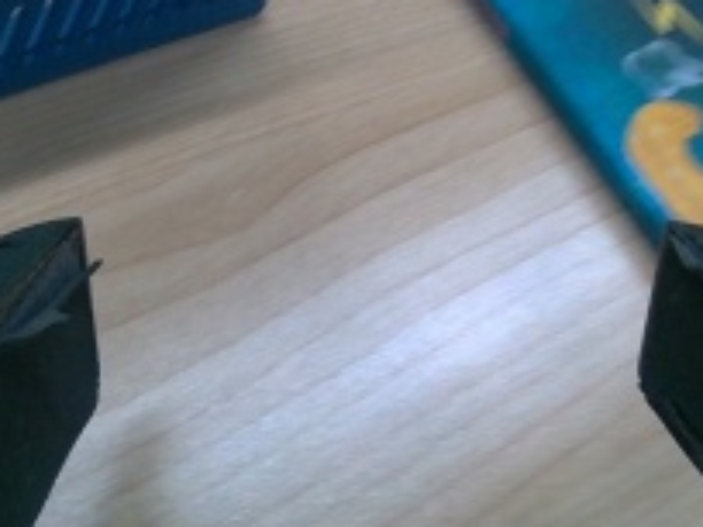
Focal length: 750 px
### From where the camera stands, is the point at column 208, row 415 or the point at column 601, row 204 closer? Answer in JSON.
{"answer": "point at column 208, row 415"}

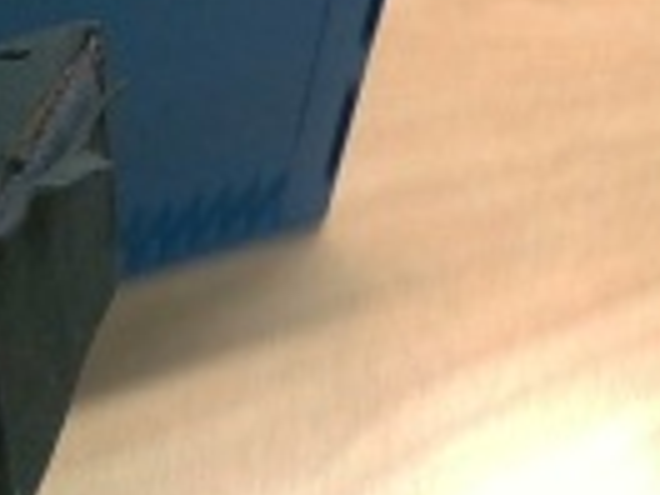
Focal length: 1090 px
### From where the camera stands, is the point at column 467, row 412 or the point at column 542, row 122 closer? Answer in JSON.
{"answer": "point at column 467, row 412"}

